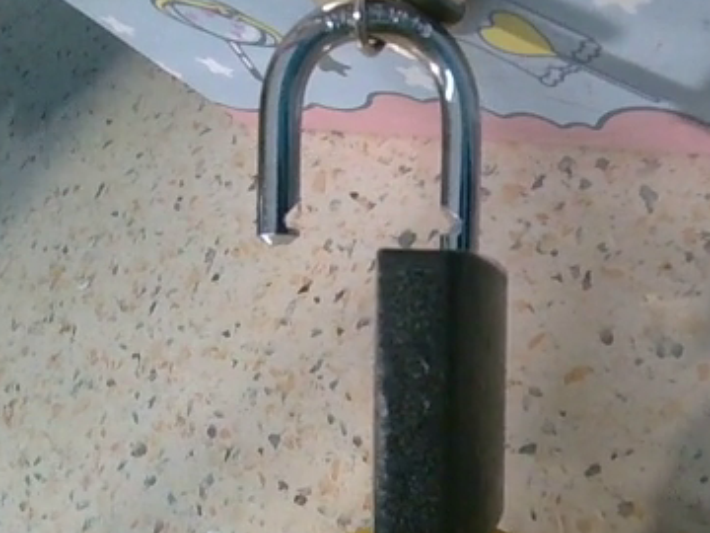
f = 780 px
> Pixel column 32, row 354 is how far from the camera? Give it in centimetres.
20 centimetres
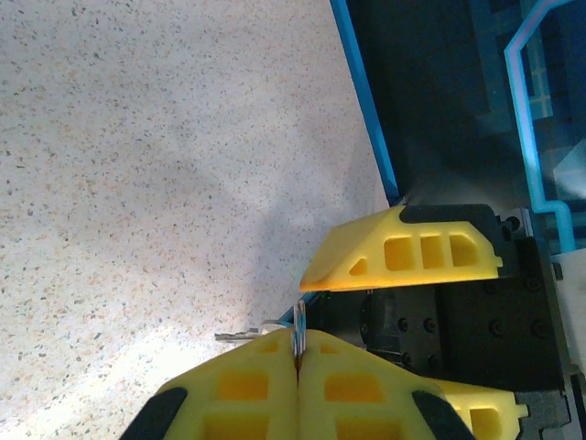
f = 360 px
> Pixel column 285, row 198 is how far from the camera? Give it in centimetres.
42 centimetres
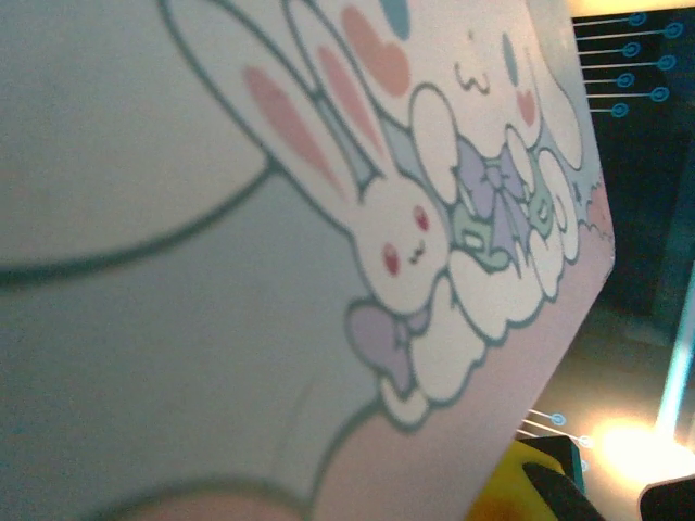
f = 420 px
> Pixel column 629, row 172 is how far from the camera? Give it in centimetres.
53 centimetres
